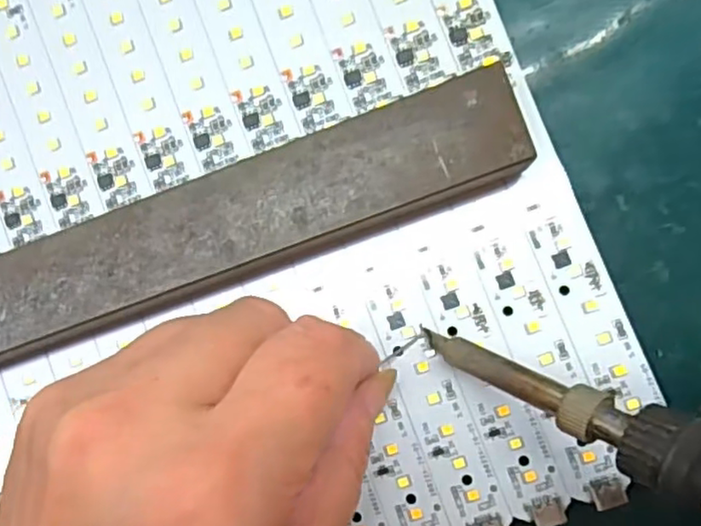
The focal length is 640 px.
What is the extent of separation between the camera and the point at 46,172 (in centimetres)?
20.7

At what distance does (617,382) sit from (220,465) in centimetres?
13.2

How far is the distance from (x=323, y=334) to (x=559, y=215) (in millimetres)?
99

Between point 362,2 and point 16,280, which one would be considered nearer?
point 16,280

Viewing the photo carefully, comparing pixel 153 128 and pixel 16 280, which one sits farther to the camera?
pixel 153 128

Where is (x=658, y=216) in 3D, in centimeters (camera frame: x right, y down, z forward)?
(9.2, -1.2, 21.1)

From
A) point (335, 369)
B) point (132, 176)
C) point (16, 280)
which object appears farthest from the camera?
point (132, 176)

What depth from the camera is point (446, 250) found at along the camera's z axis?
20.2 cm

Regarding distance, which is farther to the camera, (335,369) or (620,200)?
(620,200)

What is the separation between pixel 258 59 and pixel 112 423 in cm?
13.9

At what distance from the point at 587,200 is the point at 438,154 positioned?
53mm

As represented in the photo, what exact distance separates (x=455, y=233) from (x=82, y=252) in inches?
4.49

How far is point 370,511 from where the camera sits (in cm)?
18.6

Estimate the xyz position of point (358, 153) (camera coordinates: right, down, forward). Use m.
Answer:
(0.001, -0.030, 0.190)

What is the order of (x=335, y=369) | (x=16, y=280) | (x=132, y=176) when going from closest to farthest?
(x=335, y=369) → (x=16, y=280) → (x=132, y=176)

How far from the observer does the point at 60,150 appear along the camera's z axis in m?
0.21

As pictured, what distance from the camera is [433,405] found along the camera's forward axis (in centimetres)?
19.2

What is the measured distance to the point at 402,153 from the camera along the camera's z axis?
190mm

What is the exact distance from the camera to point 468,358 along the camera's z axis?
7.16 inches

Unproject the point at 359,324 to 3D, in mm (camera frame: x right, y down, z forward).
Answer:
(2, 20, 198)

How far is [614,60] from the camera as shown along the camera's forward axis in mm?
215

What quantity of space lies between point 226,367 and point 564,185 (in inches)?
4.94

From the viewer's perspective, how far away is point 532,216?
20.4cm
